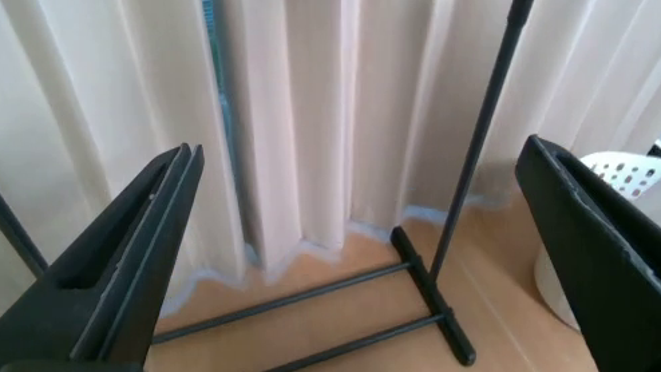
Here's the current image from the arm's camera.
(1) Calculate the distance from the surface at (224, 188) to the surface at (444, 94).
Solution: 55.5 cm
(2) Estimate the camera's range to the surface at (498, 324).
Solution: 109.6 cm
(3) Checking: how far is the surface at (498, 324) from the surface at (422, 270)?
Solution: 22.4 cm
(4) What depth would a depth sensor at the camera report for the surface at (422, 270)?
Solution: 116.5 cm
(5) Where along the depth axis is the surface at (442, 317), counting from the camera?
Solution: 107.9 cm
